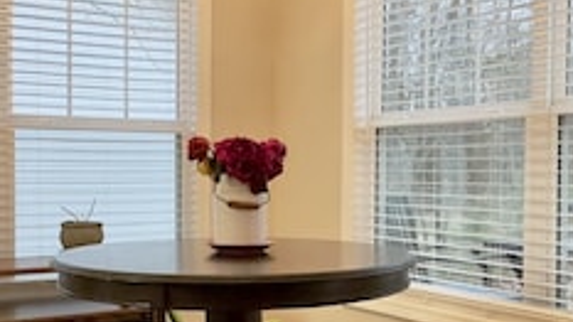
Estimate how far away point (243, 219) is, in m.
1.914
